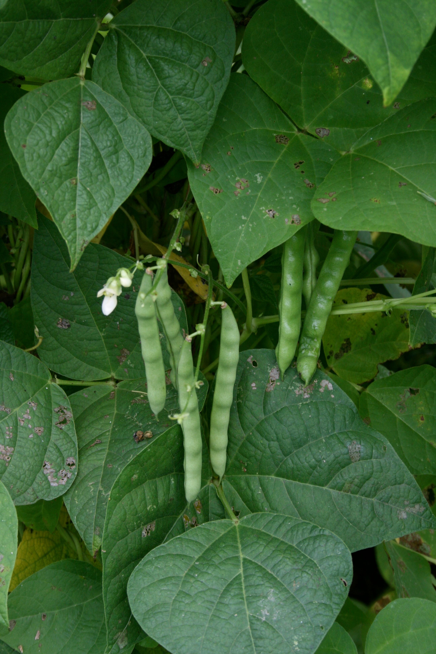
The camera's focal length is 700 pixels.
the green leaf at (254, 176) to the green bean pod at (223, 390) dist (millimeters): 140
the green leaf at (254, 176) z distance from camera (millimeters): 434
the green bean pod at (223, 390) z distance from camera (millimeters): 466
